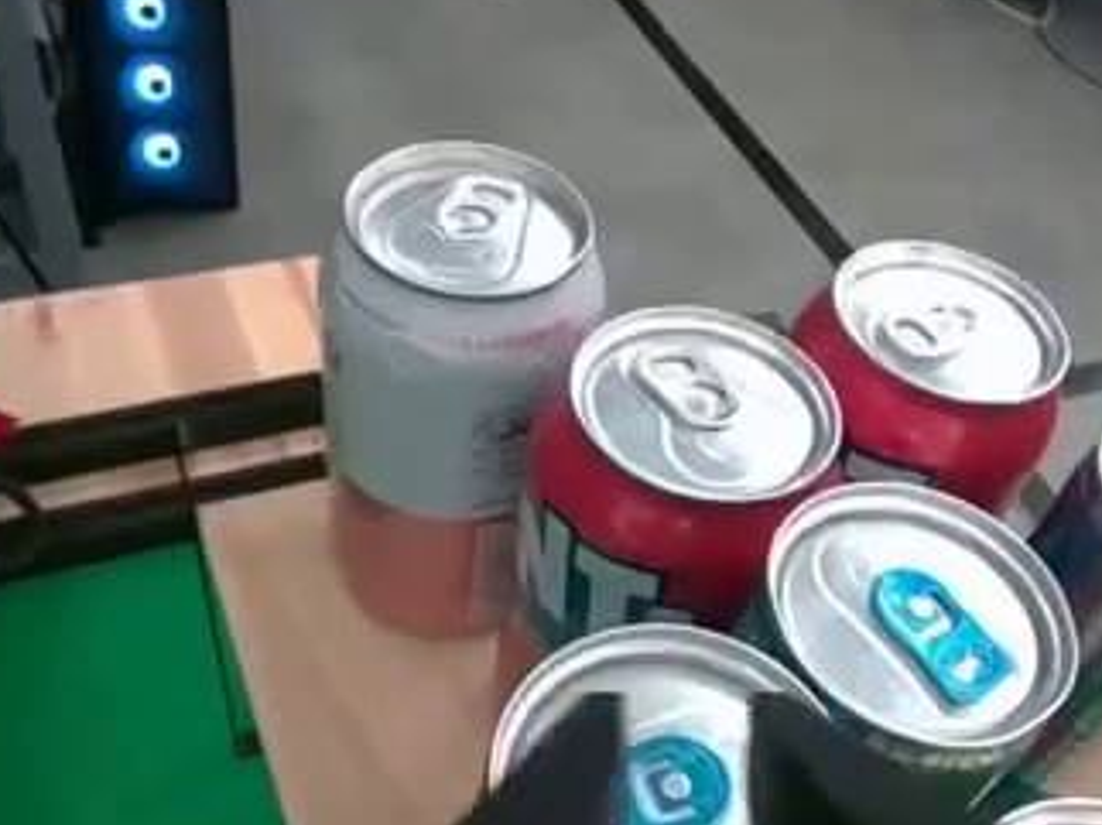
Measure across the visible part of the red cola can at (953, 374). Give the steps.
Real size ≈ 5.7 cm
Endpoints: (796, 335), (1058, 401)
Apparent size = √((1058 - 796)² + (401 - 335)²) = 270 px
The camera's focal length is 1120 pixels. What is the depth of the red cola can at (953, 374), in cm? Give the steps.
Distance = focal length × real size / apparent size = 1120 × 5.7 / 270 = 23.6 cm
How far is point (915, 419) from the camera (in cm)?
23.0
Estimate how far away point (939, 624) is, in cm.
17.6
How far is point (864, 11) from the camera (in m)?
2.828
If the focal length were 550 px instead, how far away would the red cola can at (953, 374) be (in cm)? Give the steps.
Distance = focal length × real size / apparent size = 550 × 5.7 / 270 = 11.6 cm
